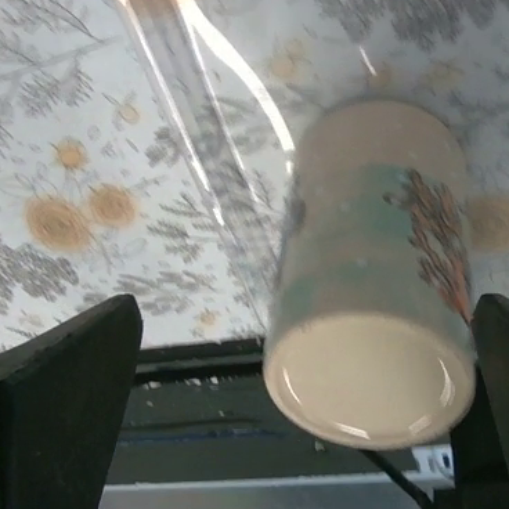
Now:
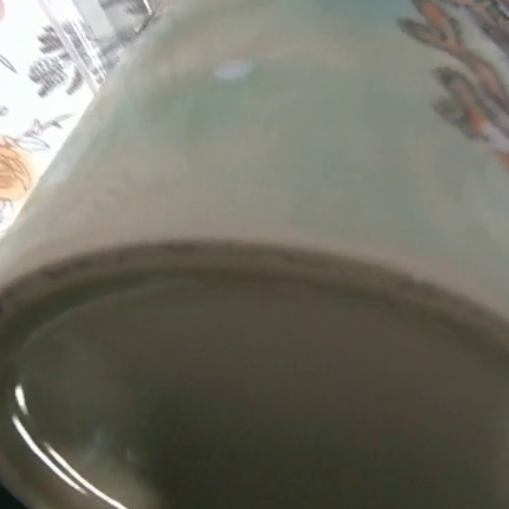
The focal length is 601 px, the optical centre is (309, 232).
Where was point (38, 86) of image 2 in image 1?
[149, 159]
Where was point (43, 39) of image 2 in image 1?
[157, 133]
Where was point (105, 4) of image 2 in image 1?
[197, 118]
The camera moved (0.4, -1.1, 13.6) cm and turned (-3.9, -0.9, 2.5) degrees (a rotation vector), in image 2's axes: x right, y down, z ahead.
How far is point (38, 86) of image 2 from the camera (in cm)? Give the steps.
In image 1: (149, 159)
Lens distortion: small
Corrected for the turn = (149, 159) rotated by (3.9, 0.9, -2.5) degrees = (154, 124)
Shift in x = 154 - 38 = 116 px
Pixels from centre = 154 - 309 = -155 px
Depth = (focal length × move right - pixels from centre × move ahead) / shift = (601 × 0.4 - (-155) × 13.6) / 116 = (240.4 - (-2108)) / 116 = 2348.4 / 116 = 20.2 cm
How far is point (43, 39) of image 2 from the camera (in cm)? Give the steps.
In image 1: (157, 133)
Lens distortion: small
Corrected for the turn = (157, 133) rotated by (3.9, 0.9, -2.5) degrees = (160, 98)
Shift in x = 160 - 43 = 117 px
Pixels from centre = 160 - 309 = -149 px
Depth = (focal length × move right - pixels from centre × move ahead) / shift = (601 × 0.4 - (-149) × 13.6) / 117 = (240.4 - (-2026.4)) / 117 = 2266.8 / 117 = 19.4 cm
